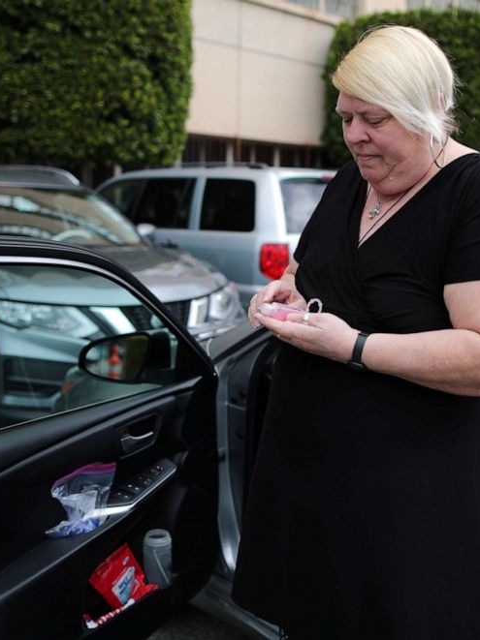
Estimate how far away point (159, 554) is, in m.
2.330
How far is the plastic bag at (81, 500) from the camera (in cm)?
213.1
